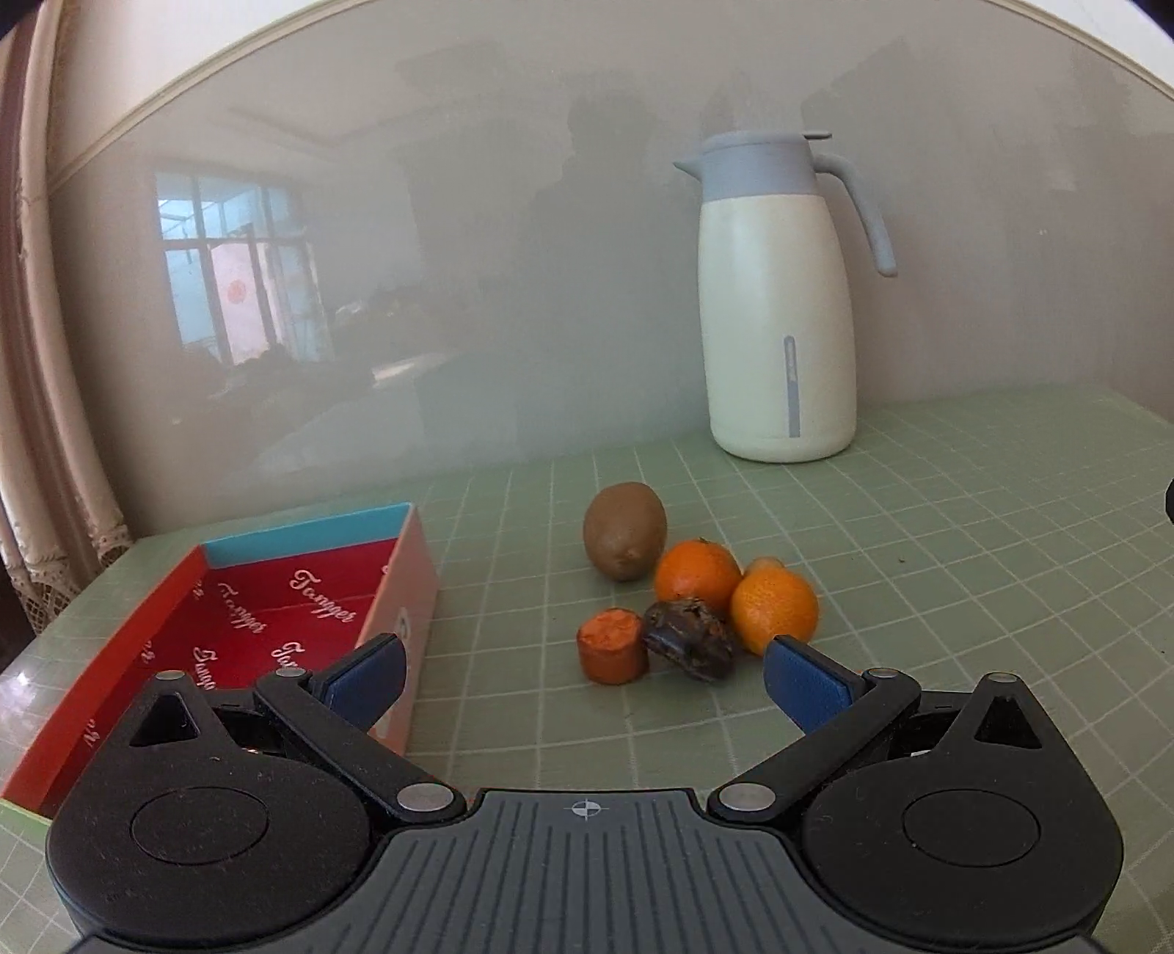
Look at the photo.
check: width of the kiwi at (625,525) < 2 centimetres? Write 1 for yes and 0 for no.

0

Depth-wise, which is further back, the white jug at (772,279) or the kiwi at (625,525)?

the white jug

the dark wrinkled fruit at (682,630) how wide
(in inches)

1.0 inches

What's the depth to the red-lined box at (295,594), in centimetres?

31.4 centimetres

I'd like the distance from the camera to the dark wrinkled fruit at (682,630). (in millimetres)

204 millimetres

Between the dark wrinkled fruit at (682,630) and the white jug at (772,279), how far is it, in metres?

0.271 metres

